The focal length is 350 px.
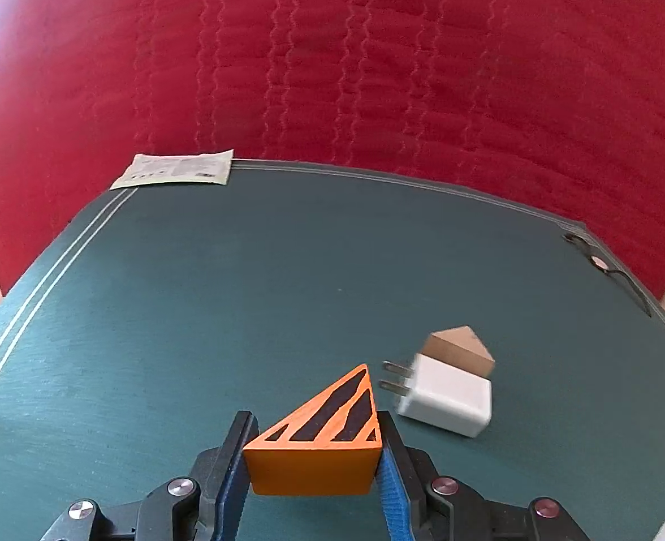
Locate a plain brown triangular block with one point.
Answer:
[462,351]

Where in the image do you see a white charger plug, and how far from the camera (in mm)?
[445, 399], 149 mm

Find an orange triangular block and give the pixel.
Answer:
(315, 464)

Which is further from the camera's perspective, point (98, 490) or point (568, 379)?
point (568, 379)

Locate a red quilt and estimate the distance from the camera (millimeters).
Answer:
(343, 45), 417 millimeters

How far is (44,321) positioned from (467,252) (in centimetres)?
36.6

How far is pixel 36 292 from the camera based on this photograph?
193 millimetres

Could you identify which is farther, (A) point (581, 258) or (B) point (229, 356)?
(A) point (581, 258)

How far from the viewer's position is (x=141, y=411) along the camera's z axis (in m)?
0.139

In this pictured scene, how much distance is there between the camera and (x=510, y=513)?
6.1 centimetres

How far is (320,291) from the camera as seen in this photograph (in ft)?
0.783

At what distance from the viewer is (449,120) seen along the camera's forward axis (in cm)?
47.9

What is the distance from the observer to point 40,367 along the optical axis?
144 mm

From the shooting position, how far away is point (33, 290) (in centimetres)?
19.4

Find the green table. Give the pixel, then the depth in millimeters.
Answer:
[202,300], 213 millimeters

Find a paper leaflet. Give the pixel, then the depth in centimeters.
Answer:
(176, 170), 39.6 centimeters

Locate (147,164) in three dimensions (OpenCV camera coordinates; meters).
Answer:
(-0.244, -0.152, 0.408)

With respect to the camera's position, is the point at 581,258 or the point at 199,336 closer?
the point at 199,336

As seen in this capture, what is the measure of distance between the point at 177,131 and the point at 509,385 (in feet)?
1.674

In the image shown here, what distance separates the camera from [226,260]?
0.837ft

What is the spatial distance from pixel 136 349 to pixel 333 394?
126 mm

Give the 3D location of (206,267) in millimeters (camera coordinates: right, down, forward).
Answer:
(-92, -4, 244)

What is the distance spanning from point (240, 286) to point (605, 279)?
456 millimetres
